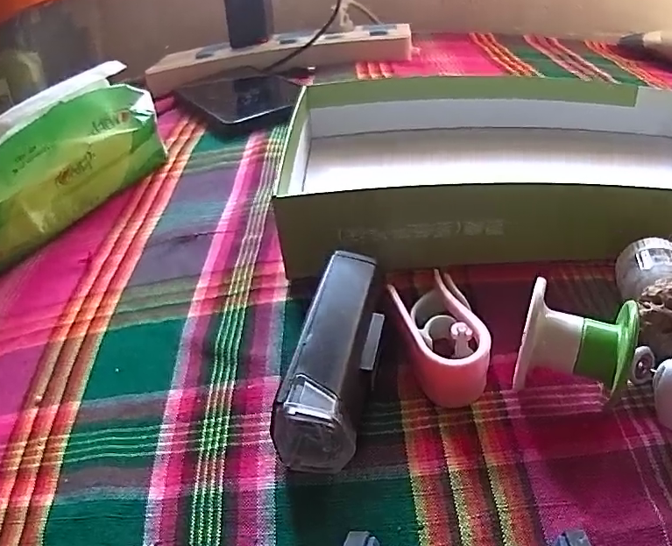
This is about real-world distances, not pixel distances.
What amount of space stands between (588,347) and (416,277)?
0.257 feet

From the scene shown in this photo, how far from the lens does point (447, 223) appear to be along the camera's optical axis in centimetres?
19.1

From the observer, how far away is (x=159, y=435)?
0.16m

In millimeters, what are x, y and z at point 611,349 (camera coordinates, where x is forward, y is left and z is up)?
(131, -74, -19)

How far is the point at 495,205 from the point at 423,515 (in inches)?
4.37

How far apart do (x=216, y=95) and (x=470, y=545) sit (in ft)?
1.26

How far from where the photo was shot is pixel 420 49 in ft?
1.68

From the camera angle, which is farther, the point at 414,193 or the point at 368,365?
the point at 414,193

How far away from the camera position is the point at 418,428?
146mm

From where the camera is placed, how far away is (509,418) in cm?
14.4

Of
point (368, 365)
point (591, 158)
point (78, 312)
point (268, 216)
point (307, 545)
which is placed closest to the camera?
point (307, 545)

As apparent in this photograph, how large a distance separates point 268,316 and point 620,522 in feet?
0.44

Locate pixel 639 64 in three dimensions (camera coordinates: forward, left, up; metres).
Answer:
(0.502, -0.309, 0.252)

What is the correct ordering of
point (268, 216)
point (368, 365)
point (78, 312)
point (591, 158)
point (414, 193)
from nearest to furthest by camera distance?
point (368, 365), point (414, 193), point (78, 312), point (268, 216), point (591, 158)

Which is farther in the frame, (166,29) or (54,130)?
(166,29)

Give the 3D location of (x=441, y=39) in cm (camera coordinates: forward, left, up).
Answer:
(56.3, -10.1, 26.8)

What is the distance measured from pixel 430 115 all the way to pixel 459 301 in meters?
0.18

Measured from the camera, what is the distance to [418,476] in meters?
0.13

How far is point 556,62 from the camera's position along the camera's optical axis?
0.48 meters

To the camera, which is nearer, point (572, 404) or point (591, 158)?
point (572, 404)

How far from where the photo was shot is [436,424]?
14.6 centimetres

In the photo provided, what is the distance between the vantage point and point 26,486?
149mm

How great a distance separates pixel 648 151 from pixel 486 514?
0.26 m
